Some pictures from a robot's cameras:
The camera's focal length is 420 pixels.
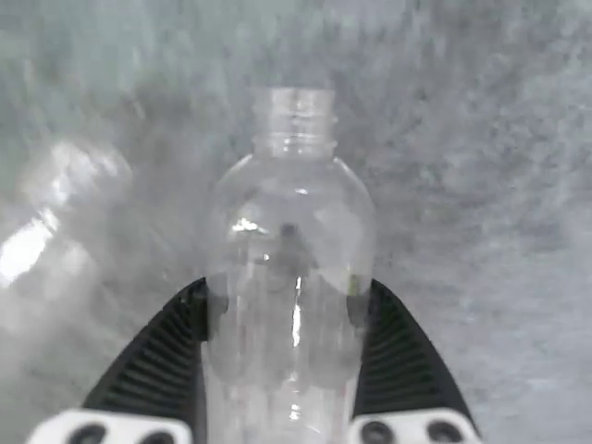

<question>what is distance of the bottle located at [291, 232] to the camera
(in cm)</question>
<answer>11 centimeters from the camera.</answer>
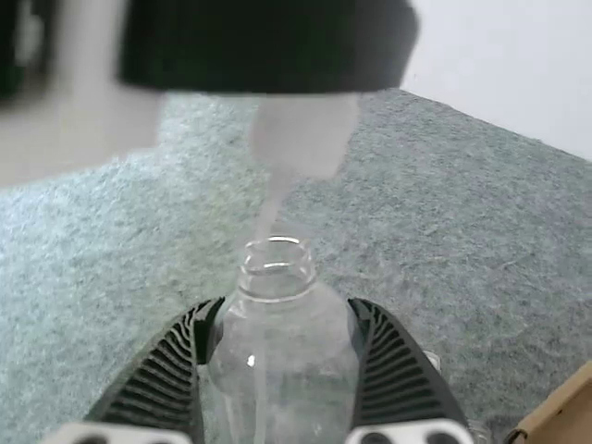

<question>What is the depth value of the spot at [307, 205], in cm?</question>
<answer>Maybe 35 centimeters.</answer>
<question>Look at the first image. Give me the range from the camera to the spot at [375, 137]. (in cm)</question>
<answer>That's 12 centimeters.</answer>
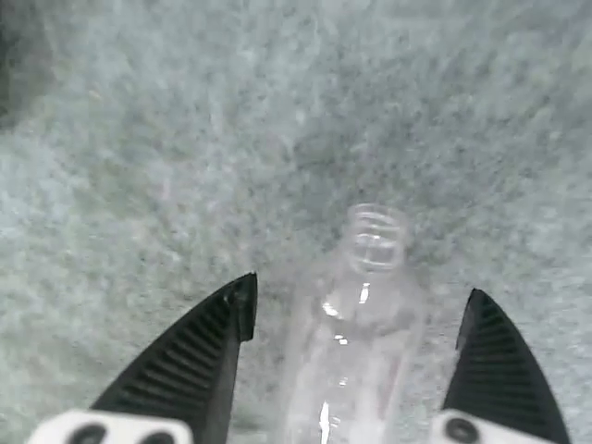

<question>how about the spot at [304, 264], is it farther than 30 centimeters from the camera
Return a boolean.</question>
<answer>False</answer>
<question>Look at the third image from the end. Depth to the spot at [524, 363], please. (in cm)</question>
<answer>Its depth is about 15 centimeters.</answer>
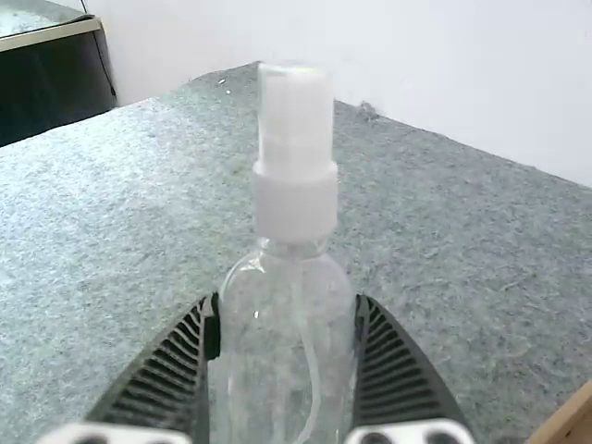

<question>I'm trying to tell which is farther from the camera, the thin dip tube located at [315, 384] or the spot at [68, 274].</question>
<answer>The more distant is the spot at [68, 274].</answer>
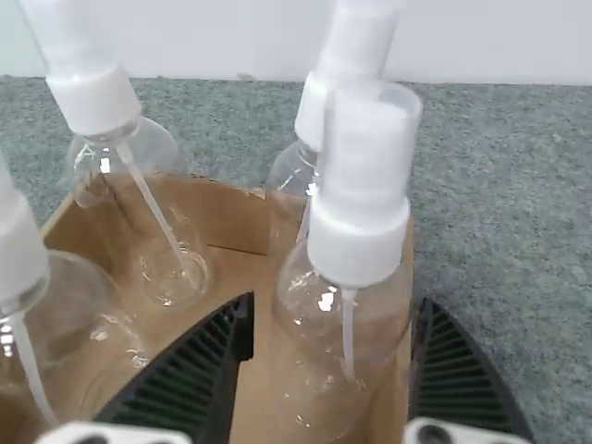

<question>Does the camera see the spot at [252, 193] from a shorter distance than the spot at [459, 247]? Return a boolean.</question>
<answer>True</answer>
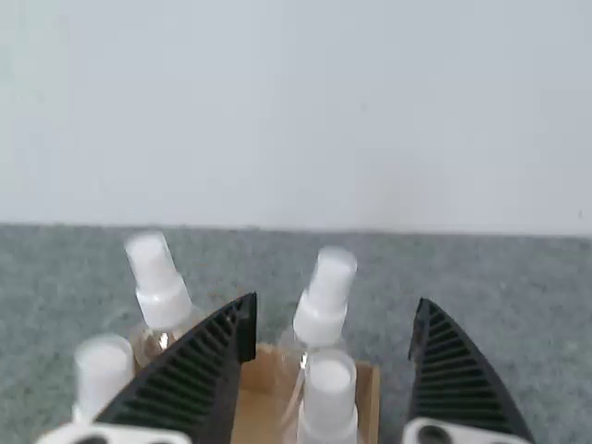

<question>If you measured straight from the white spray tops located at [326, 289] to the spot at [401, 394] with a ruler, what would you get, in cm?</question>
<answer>15 centimeters</answer>
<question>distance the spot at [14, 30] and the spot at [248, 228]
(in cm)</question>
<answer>25 centimeters or so.</answer>
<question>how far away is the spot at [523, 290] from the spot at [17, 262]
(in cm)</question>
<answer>Just about 46 centimeters.</answer>
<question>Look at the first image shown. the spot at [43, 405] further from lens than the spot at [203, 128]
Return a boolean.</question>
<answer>True</answer>
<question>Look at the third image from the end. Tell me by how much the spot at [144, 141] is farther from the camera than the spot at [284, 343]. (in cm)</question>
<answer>It's 38 centimeters deeper.</answer>
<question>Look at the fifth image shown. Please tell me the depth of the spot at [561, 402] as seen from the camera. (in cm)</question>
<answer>Approximately 19 centimeters.</answer>
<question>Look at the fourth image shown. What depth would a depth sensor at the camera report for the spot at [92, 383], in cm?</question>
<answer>26 centimeters or so.</answer>
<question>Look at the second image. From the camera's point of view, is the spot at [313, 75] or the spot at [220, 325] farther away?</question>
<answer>the spot at [220, 325]</answer>
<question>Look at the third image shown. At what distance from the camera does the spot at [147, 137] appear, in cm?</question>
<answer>Estimated at 13 centimeters.</answer>
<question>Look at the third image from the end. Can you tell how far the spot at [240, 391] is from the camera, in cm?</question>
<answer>Its depth is about 13 centimeters.</answer>
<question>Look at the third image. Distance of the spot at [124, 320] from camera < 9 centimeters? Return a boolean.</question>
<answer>False</answer>
